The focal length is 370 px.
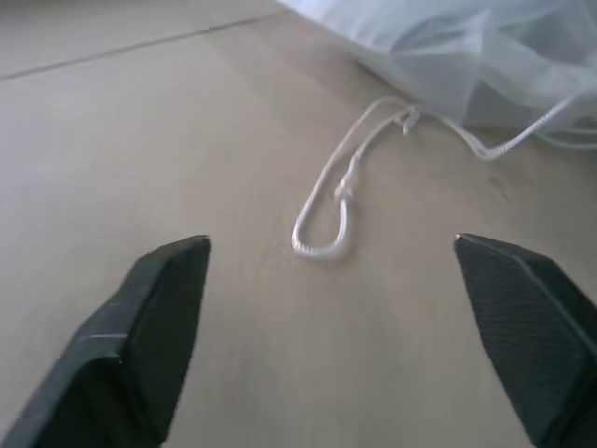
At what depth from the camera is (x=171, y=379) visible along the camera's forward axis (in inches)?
2.82

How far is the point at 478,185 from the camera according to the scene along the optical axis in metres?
0.185

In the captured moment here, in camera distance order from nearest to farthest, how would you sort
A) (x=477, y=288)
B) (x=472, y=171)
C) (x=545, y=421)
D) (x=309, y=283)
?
(x=545, y=421)
(x=477, y=288)
(x=309, y=283)
(x=472, y=171)

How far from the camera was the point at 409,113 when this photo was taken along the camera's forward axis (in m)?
0.221

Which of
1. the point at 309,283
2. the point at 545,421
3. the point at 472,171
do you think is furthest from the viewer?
the point at 472,171

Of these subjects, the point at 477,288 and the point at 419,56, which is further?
the point at 419,56

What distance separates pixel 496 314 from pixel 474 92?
0.515 feet

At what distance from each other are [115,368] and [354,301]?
0.090 metres

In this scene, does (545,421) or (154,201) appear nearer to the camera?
(545,421)

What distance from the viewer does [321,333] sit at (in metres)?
0.120

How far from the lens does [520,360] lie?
0.071 metres

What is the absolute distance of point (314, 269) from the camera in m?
0.142

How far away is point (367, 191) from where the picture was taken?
0.559 feet

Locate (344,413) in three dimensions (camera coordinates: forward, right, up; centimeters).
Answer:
(10.4, 1.3, -5.4)

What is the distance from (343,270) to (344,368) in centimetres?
3.8

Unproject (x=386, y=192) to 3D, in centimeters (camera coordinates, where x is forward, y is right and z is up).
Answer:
(17.6, 4.2, 1.5)

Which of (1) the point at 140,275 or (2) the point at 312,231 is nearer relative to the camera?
(1) the point at 140,275

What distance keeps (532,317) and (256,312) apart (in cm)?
7.8

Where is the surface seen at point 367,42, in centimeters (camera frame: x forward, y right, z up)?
(20.2, 3.8, 10.1)

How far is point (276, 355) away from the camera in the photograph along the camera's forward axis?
0.110 metres

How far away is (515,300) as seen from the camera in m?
0.075

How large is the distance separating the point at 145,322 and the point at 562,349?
7.0 centimetres

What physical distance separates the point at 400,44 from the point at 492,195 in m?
0.094
